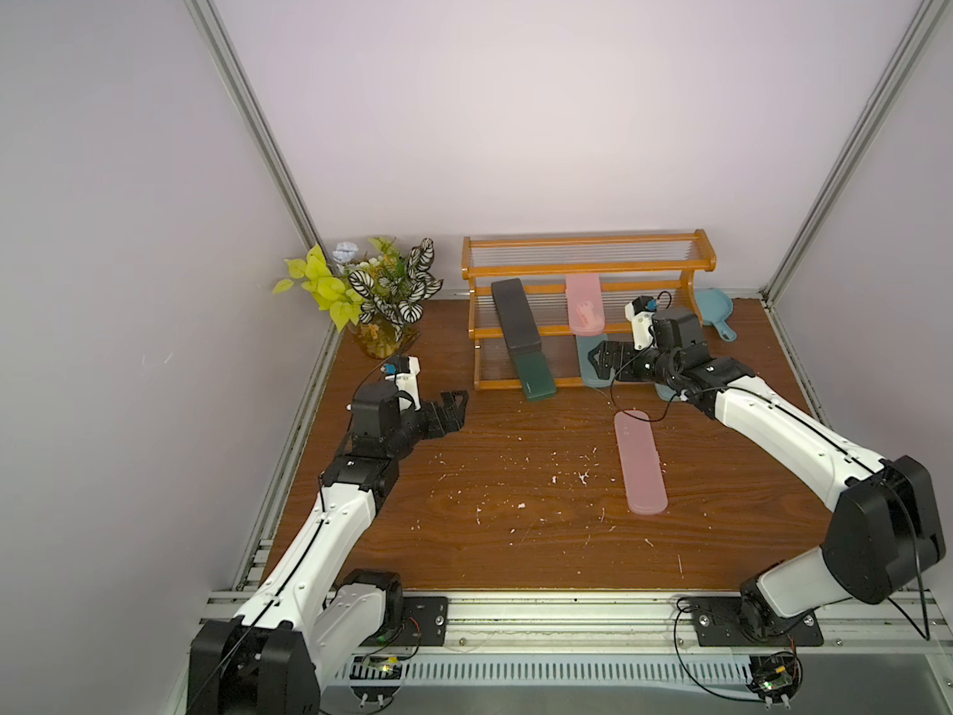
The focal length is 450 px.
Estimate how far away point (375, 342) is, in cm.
107.0
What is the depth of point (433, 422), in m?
0.74
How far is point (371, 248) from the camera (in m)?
1.01
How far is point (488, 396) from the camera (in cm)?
103.1
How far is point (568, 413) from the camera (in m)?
1.00
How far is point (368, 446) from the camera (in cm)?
63.1
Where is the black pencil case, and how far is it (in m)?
(522, 333), 0.942 m
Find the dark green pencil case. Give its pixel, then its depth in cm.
(537, 379), 103.0 cm
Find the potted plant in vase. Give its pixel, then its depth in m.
(375, 295), 0.880 m
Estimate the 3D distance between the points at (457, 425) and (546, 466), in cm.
26.5
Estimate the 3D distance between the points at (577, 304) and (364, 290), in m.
0.44
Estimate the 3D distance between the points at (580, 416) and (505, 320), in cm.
27.1
